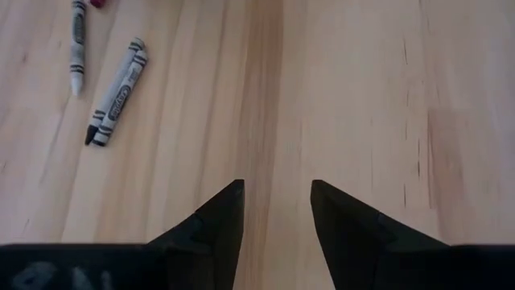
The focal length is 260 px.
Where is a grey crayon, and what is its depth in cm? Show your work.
Position in the image: (138, 64)
Endpoints: (98, 144), (144, 52)
Apparent size = √((144 - 98)² + (144 - 52)²) = 103 px
Actual size ≈ 7.8 cm
Distance from the camera = focal length × actual size / apparent size = 260 × 7.8 / 103 = 19.7 cm
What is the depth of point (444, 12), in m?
0.210
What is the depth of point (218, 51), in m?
0.207
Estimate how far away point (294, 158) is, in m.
0.184
